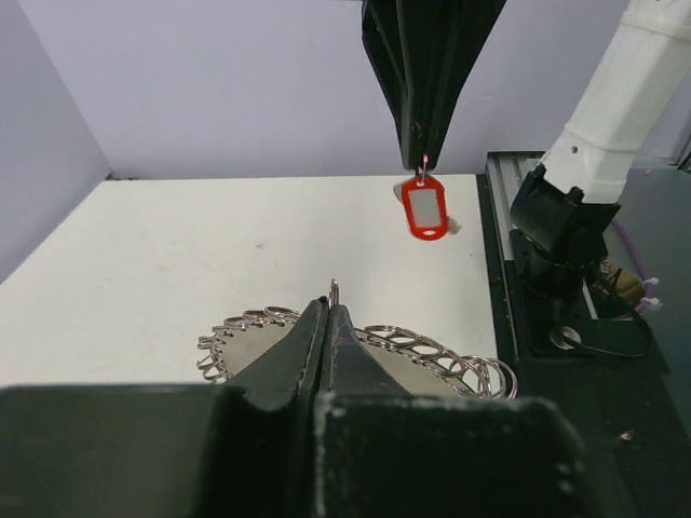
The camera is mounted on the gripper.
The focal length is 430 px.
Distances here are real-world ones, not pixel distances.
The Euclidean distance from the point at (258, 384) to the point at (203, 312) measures 49 centimetres.
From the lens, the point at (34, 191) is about 70 centimetres away.
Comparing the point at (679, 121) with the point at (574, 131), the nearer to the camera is the point at (574, 131).
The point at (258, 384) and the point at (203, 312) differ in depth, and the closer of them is the point at (258, 384).
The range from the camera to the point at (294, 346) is 10 centimetres.
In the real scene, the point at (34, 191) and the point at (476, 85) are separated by 74 centimetres, point to point.
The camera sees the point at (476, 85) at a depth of 65 centimetres.
